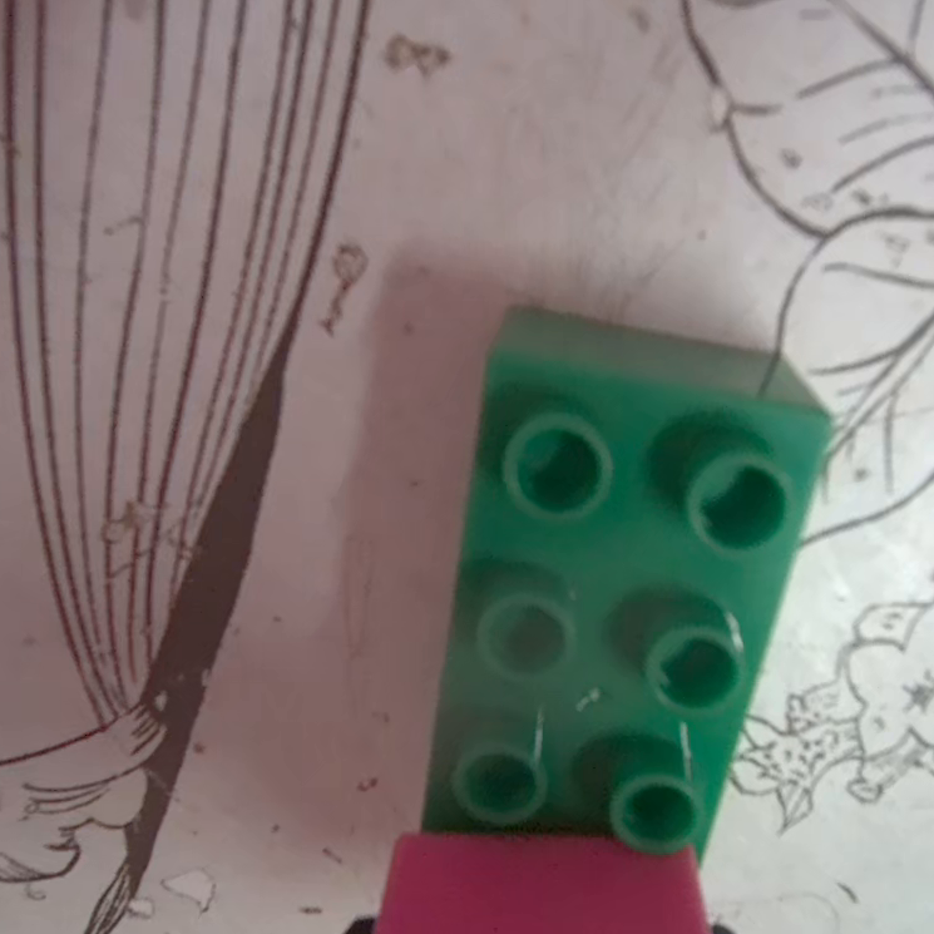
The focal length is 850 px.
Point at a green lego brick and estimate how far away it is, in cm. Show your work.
Location: (645, 440)
Endpoints: (460, 566), (777, 612)
Apparent span = √((777 − 460)² + (612 − 566)²) = 320 px
True span ≈ 3.1 cm
Distance from the camera = focal length × true span ÷ apparent span = 850 × 3.1 ÷ 320 = 8.2 cm
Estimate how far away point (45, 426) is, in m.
0.10
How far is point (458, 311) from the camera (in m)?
0.09
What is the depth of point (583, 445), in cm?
7.9
